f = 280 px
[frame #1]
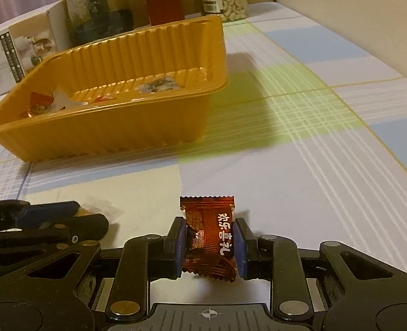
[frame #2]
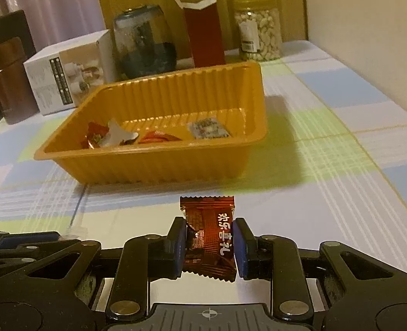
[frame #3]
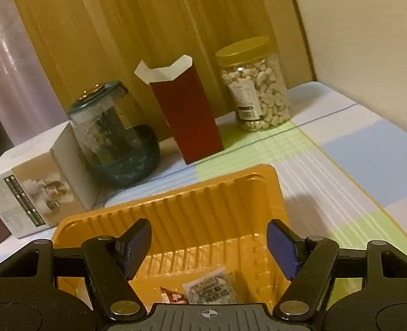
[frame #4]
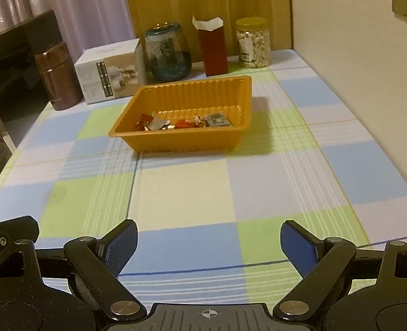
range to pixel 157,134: 52.0 cm
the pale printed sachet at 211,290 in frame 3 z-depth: 23.1 cm
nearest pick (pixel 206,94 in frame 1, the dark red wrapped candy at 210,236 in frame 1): the dark red wrapped candy at 210,236 in frame 1
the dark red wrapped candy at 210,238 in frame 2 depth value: 14.4 cm
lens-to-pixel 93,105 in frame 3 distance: 41.2 cm
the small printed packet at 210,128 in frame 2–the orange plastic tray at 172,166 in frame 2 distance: 7.9 cm
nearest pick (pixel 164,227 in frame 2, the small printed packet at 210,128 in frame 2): pixel 164,227 in frame 2
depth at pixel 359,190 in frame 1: 19.1 cm
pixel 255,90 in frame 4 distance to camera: 71.9 cm
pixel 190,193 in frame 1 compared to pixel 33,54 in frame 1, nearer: pixel 190,193 in frame 1
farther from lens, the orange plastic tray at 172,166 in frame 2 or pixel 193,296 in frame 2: the orange plastic tray at 172,166 in frame 2
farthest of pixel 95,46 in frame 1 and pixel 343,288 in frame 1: pixel 95,46 in frame 1
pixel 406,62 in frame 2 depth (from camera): 33.0 cm
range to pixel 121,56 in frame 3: 50.1 cm
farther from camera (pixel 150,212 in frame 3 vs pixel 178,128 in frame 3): pixel 178,128 in frame 3
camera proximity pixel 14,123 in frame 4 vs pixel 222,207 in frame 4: pixel 222,207 in frame 4
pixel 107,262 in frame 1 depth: 8.6 cm
